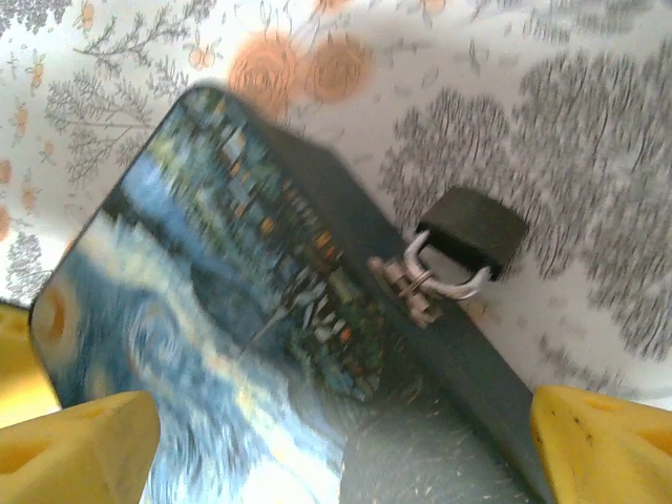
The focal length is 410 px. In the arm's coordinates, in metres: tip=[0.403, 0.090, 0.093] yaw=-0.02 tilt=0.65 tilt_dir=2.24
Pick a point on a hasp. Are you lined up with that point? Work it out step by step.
Hasp: at (404, 285)
Spot straight below the gripper: (352, 402)
Offset right in the image: about 0.007 m
Offset up in the image: about 0.027 m
Image right, in the arm's axes = (cos(yaw), sin(yaw)) = (cos(-0.02), sin(-0.02)) = (1.000, -0.020)
Image up, in the arm's axes = (-sin(yaw), cos(yaw)) = (0.020, 1.000)
Move = offset right * image right + offset up * image up = 0.007 * (1.000, -0.020) + 0.027 * (0.020, 1.000) = (0.008, 0.027) m
New position = tip + move = (0.403, 0.090) + (0.008, 0.027) = (0.411, 0.117) m
Length of the move = sqrt(0.008^2 + 0.027^2) = 0.028 m
Lined up (within 0.02 m)? 0.028 >= 0.02, so no
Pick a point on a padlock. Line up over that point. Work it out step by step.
Padlock: at (476, 229)
Spot straight below the gripper: (352, 402)
Offset right in the image: about 0.022 m
Offset up in the image: about 0.044 m
Image right, in the arm's axes = (cos(yaw), sin(yaw)) = (cos(-0.02), sin(-0.02)) = (1.000, -0.020)
Image up, in the arm's axes = (-sin(yaw), cos(yaw)) = (0.020, 1.000)
Move = offset right * image right + offset up * image up = 0.022 * (1.000, -0.020) + 0.044 * (0.020, 1.000) = (0.023, 0.044) m
New position = tip + move = (0.403, 0.090) + (0.023, 0.044) = (0.426, 0.134) m
Length of the move = sqrt(0.023^2 + 0.044^2) = 0.050 m
Lined up before the move (within 0.02 m)? 0.050 >= 0.02, so no
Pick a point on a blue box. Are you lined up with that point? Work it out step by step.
Blue box: at (209, 294)
Spot straight below the gripper: (352, 402)
Offset right in the image: about -0.046 m
Offset up in the image: about 0.025 m
Image right, in the arm's axes = (cos(yaw), sin(yaw)) = (cos(-0.02), sin(-0.02)) = (1.000, -0.020)
Image up, in the arm's axes = (-sin(yaw), cos(yaw)) = (0.020, 1.000)
Move = offset right * image right + offset up * image up = -0.046 * (1.000, -0.020) + 0.025 * (0.020, 1.000) = (-0.045, 0.026) m
New position = tip + move = (0.403, 0.090) + (-0.045, 0.026) = (0.358, 0.116) m
Length of the move = sqrt((-0.045)^2 + 0.026^2) = 0.052 m
Lined up (within 0.02 m)? 0.052 >= 0.02, so no
